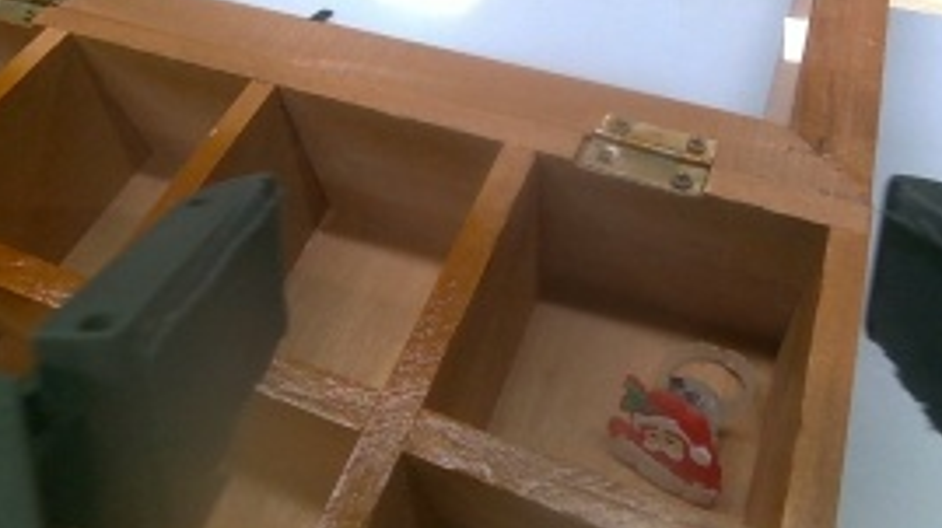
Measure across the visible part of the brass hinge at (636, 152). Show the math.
Physical span: about 2.5 cm
Endpoints: (587, 140), (709, 170)
Span in pixels = sqrt((709 - 587)^2 + (170 - 140)^2) = 126 px
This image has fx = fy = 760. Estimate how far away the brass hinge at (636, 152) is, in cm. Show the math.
Distance = focal length * physical span / span in pixels = 760 * 2.5 / 126 = 15.1 cm
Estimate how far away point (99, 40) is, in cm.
18.7
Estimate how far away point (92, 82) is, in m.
0.199
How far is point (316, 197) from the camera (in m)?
0.198
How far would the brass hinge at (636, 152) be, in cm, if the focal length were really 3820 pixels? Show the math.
Distance = focal length * physical span / span in pixels = 3820 * 2.5 / 126 = 75.8 cm
